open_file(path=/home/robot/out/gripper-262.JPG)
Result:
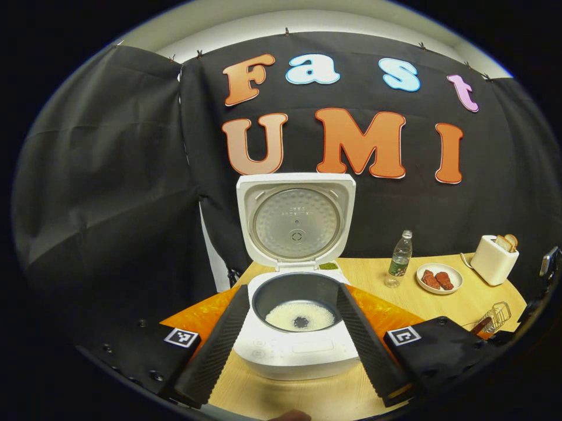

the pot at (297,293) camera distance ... 44.2 centimetres.
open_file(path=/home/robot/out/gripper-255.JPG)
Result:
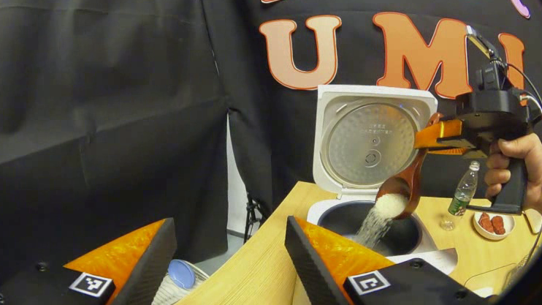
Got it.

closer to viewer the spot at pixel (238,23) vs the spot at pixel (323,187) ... The spot at pixel (323,187).
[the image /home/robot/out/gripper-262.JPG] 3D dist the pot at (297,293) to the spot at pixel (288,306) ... 4.8 centimetres.
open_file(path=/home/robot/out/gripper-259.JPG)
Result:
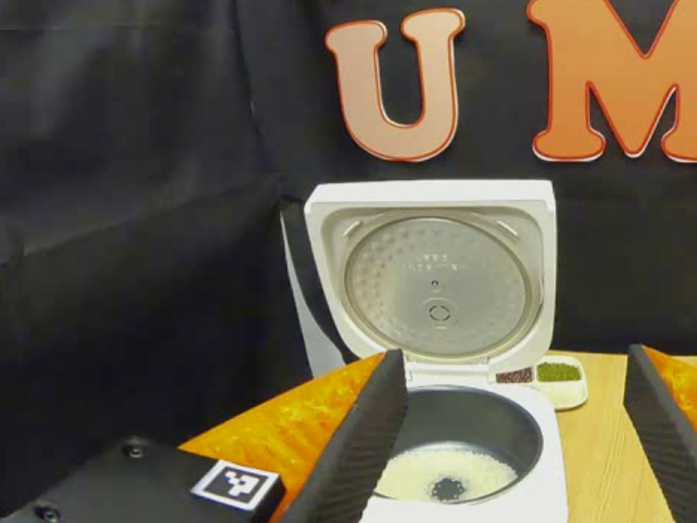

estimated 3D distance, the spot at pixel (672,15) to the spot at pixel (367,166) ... 69.9 centimetres.
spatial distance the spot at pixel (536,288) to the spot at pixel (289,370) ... 98.5 centimetres.
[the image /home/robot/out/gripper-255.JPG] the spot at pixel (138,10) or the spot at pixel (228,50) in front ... The spot at pixel (138,10).
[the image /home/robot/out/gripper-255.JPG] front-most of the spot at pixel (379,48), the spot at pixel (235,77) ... The spot at pixel (379,48).
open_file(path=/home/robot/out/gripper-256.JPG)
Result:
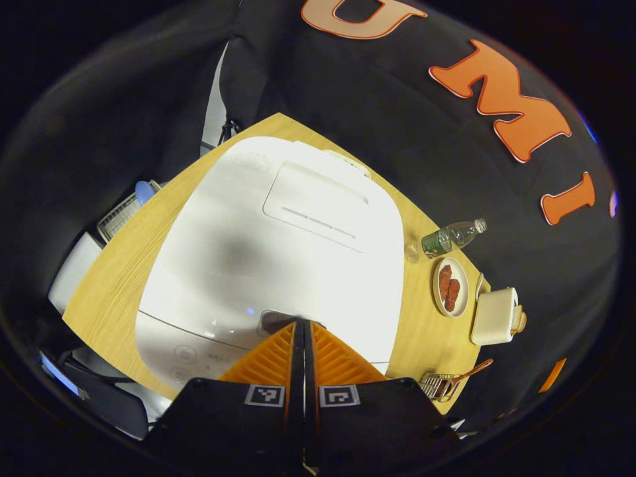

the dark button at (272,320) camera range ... 14.2 centimetres.
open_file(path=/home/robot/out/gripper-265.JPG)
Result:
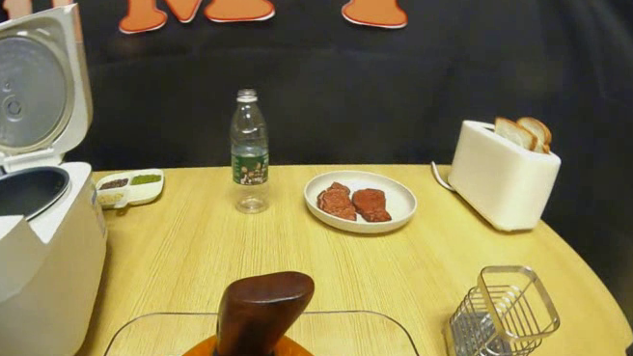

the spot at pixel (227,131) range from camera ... 72.3 centimetres.
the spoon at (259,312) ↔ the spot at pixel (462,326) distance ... 27.2 centimetres.
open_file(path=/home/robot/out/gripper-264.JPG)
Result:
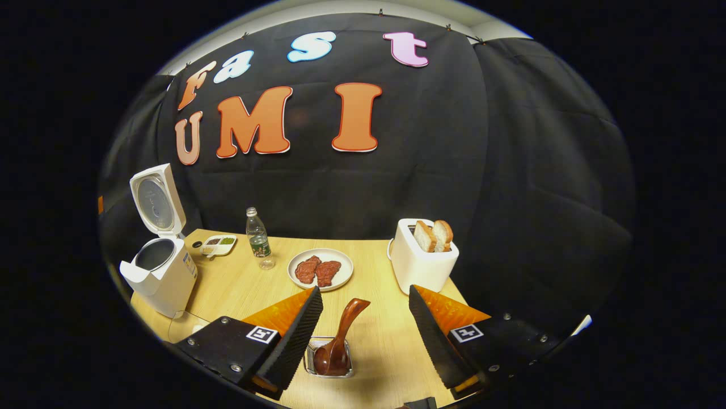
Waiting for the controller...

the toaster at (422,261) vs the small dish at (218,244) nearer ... The toaster.
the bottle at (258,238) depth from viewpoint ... 46.7 centimetres.
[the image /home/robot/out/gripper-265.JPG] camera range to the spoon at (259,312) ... 8.3 centimetres.
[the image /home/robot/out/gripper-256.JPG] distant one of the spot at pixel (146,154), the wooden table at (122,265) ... The spot at pixel (146,154).
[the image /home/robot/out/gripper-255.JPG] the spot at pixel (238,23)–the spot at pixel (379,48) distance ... 63.3 centimetres.
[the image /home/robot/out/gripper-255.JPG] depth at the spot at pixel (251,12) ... 85.3 centimetres.
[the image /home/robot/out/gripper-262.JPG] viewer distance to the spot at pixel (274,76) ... 66.4 centimetres.
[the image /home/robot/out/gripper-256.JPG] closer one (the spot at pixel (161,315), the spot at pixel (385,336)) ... The spot at pixel (161,315).
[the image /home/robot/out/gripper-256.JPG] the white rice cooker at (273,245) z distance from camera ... 17.1 centimetres.
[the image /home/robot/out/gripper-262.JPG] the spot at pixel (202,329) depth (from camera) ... 7.7 centimetres.
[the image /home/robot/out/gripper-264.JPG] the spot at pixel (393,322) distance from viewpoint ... 34.2 centimetres.
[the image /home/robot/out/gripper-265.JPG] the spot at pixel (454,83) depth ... 73.8 centimetres.
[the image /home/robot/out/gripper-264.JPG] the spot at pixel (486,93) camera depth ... 53.9 centimetres.
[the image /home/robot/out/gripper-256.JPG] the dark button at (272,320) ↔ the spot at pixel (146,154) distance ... 92.6 centimetres.
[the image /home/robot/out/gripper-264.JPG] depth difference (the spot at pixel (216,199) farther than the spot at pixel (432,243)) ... 25.7 centimetres.
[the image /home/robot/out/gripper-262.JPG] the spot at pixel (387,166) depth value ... 62.6 centimetres.
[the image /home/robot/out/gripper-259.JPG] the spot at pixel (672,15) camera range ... 48.3 centimetres.
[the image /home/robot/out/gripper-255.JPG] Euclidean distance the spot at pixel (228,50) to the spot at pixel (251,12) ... 22.7 centimetres.
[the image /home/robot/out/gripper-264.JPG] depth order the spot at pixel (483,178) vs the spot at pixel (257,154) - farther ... The spot at pixel (483,178).
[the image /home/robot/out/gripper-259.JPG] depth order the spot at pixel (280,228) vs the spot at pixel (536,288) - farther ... The spot at pixel (280,228).
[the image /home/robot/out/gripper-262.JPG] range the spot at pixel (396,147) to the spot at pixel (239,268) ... 118.2 centimetres.
